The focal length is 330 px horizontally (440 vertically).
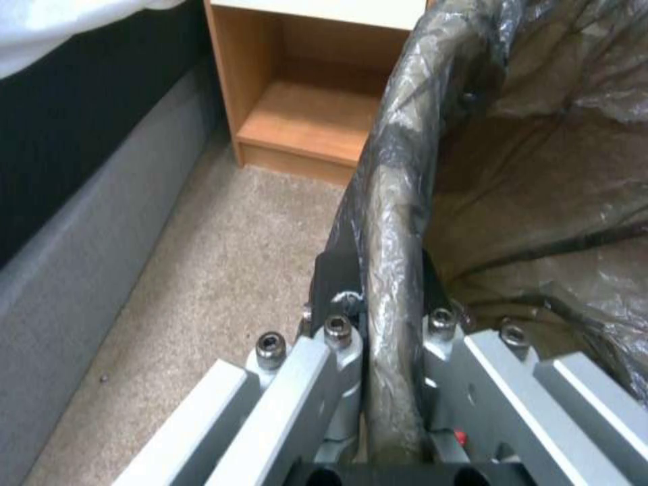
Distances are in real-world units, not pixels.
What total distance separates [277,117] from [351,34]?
9.91 inches

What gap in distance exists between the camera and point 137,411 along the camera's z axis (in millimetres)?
487

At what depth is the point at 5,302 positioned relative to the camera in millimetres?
370

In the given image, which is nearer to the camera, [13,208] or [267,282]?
[13,208]

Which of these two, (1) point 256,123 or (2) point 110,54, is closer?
(2) point 110,54

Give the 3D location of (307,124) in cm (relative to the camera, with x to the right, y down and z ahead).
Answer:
(-3.6, -20.0, 72.0)

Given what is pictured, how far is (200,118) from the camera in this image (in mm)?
713

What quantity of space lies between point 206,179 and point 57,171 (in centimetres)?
33.2

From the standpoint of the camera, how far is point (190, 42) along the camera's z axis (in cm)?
61.1

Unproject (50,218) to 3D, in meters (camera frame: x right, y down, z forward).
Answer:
(-0.355, -0.027, 0.420)

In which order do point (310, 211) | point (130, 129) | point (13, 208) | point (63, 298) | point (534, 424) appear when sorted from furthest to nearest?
point (310, 211) → point (130, 129) → point (63, 298) → point (13, 208) → point (534, 424)

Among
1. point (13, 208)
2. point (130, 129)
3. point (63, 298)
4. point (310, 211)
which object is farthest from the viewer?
point (310, 211)

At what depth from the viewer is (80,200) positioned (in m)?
0.45

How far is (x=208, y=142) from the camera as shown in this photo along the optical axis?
772mm

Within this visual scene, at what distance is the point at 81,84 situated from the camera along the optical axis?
41.6cm

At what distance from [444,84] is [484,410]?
0.296 ft

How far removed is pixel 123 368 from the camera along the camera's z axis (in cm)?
51.9

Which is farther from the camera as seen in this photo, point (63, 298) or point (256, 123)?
point (256, 123)

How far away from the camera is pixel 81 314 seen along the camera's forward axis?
48.0 centimetres

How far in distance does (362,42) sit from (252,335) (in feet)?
1.93

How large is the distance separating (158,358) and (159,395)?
0.162ft

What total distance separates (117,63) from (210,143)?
330mm

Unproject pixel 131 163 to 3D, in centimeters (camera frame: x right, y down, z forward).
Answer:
(-31.6, -10.2, 53.3)
